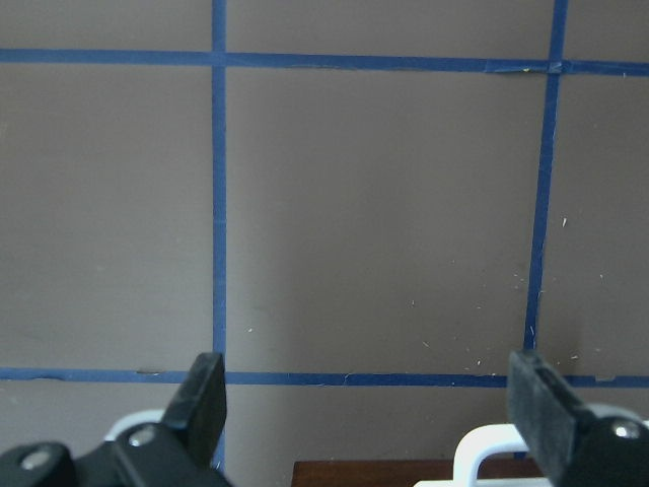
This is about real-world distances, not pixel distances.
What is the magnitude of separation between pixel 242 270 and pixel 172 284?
0.177ft

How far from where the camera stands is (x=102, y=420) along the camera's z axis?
1.211 ft

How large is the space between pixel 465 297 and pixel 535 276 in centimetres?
5.5

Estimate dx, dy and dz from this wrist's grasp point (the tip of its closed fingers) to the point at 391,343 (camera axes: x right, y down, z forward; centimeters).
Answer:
(3.4, 3.9, 20.6)

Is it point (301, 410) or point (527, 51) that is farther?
point (301, 410)

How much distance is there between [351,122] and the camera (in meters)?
0.34

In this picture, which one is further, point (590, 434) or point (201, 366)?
point (201, 366)

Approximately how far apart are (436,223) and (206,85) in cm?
19.5

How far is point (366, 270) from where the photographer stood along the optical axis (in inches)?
14.08

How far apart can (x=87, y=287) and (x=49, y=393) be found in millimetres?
91

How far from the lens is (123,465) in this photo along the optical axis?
89mm

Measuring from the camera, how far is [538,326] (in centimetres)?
36.5

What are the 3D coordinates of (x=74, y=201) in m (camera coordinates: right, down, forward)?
(-0.190, -0.030, 0.348)

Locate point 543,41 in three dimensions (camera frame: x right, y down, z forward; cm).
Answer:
(15.1, -14.4, 33.9)

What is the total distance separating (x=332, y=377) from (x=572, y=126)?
0.852 feet

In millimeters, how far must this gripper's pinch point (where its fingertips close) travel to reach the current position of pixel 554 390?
60

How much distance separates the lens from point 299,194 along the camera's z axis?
350 millimetres

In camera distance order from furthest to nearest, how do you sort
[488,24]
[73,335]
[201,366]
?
[73,335] → [488,24] → [201,366]

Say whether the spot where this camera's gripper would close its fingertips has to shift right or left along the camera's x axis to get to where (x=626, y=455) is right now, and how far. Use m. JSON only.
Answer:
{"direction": "right", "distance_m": 0.045}

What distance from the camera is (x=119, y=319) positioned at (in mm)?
360

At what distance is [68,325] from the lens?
36.0 cm

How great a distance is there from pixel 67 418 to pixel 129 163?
0.672 feet

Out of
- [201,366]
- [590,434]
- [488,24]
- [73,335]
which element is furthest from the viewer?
[73,335]

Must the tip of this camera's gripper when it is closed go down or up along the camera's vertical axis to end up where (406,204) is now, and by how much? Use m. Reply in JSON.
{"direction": "up", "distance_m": 0.067}

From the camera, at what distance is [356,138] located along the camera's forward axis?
346 mm

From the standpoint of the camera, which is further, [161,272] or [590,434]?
[161,272]

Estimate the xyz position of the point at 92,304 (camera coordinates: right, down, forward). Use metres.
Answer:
(-0.181, 0.047, 0.358)
